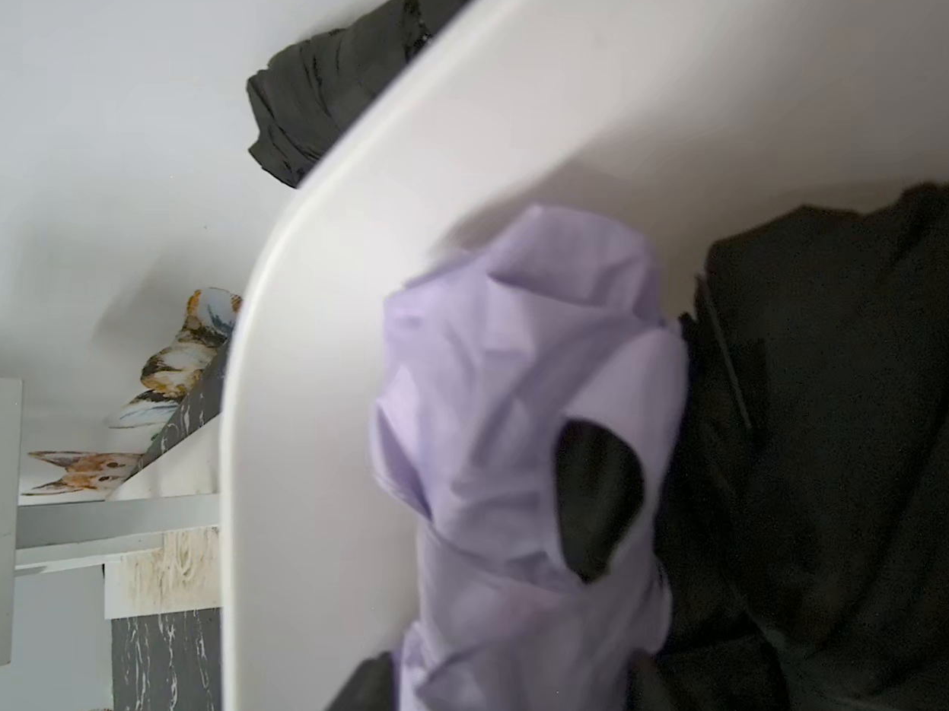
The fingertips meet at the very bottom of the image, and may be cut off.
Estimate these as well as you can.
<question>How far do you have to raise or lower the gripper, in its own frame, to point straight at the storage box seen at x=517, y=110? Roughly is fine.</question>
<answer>The TCP, moving up or down in the gripper's own frame to center on the storage box seen at x=517, y=110, needs to go 0.09 m up.</answer>
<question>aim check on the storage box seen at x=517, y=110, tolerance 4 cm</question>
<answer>nope</answer>
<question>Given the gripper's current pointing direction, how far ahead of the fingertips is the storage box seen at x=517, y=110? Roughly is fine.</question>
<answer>For the fingertips to be even with the storage box seen at x=517, y=110, the arm must advance 0.03 m.</answer>
